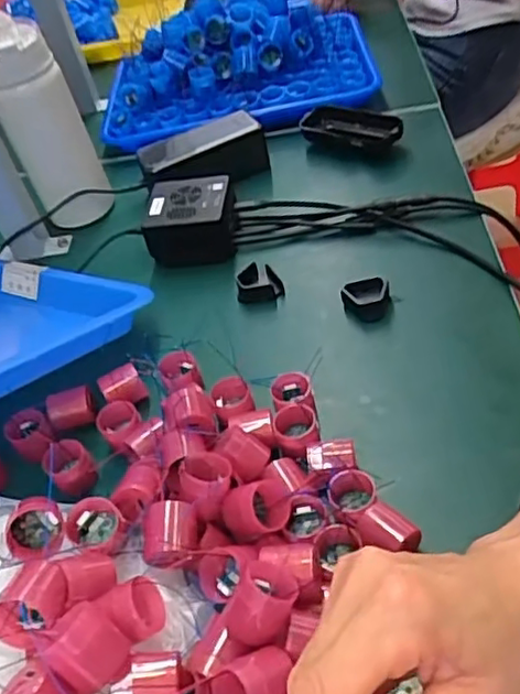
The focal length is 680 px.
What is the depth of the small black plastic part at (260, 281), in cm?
59.9
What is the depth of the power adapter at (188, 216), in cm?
64.8
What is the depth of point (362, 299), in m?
0.551
